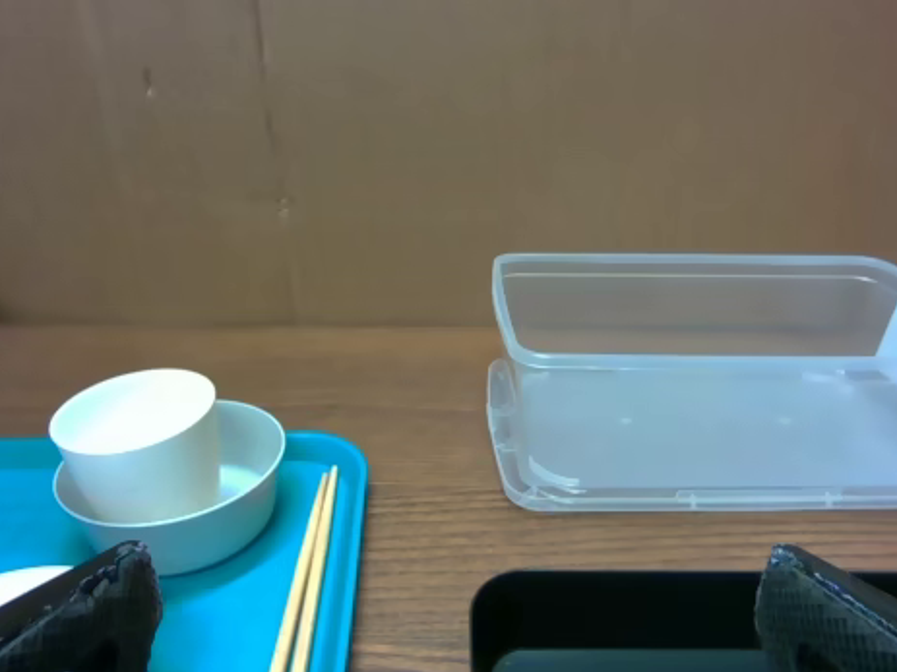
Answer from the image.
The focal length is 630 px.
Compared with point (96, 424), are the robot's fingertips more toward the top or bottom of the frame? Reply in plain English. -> The robot's fingertips are closer to the bottom edge than point (96, 424).
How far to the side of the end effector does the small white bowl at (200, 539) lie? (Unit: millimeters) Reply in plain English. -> The horizontal offset in the image from the tool tip to the small white bowl at (200, 539) is 133 mm to the left.
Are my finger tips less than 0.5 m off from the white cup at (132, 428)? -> yes
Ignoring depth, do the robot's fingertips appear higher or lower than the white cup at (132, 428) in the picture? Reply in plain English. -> The robot's fingertips are lower in the picture.
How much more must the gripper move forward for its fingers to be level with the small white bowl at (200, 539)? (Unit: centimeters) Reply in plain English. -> Along the tool axis, the small white bowl at (200, 539) sits beyond the tool tip by 18 cm.
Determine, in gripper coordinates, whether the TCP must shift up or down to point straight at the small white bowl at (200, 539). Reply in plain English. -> In the gripper's own frame, pointing straight at the small white bowl at (200, 539) requires the gripper to move down.
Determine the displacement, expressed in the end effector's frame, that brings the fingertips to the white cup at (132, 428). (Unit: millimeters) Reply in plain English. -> The TCP reaches the white cup at (132, 428) after a tool-frame translation of 162 mm to the left, 96 mm down and 194 mm forward.
